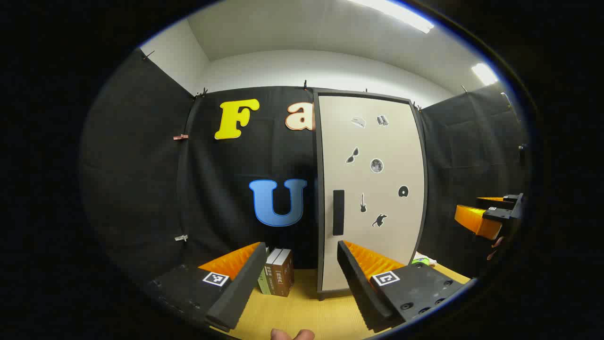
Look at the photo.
**Question:** how far is the spot at pixel (267, 220) from the spot at pixel (196, 193) in real life
Tell me briefly.
**Answer:** About 46.0 cm.

**Question:** how far away is the dark vertical handle from the camera in this shot
Tell me briefly.
**Answer:** About 38.9 cm from the camera.

**Question:** How far off is the tall beige cabinet from whoever took this picture? Tell me briefly.
**Answer:** Depth: 41.0 cm.

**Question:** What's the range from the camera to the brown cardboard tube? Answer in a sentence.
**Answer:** I can't tell, because I don't see any brown cardboard tube.

**Question:** Distance between the spot at pixel (221, 105) and the spot at pixel (391, 80) please
Tell me briefly.
**Answer:** It comes to 142.4 cm.

